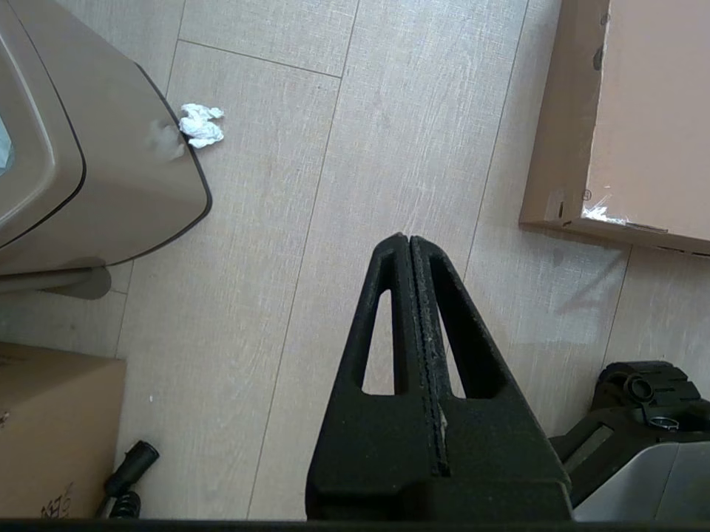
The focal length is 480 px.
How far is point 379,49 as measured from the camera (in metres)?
0.575

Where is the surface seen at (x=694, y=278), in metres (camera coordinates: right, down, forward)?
(0.431, 0.015, 0.592)

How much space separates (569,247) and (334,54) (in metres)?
0.373

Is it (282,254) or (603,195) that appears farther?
(282,254)

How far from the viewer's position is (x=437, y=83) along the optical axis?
0.575 meters

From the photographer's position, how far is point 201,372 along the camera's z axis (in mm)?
603

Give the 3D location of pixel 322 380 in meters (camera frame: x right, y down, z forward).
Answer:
(-0.041, 0.144, 0.601)

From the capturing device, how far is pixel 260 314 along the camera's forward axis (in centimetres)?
59.5

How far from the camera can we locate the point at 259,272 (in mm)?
594

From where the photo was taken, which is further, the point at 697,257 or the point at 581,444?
the point at 697,257

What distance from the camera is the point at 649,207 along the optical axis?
17.01 inches

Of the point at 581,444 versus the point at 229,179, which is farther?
the point at 229,179

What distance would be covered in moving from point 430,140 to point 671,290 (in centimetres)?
36.0

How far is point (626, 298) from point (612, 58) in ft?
1.008

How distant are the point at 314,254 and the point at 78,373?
29.0 centimetres

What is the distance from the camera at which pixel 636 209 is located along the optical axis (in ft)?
1.415

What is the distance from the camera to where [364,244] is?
0.589 m

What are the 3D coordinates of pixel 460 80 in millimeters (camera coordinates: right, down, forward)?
(126, -222, 573)

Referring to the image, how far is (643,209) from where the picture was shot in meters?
0.432

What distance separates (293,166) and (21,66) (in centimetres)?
33.6

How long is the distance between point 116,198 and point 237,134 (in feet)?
0.840
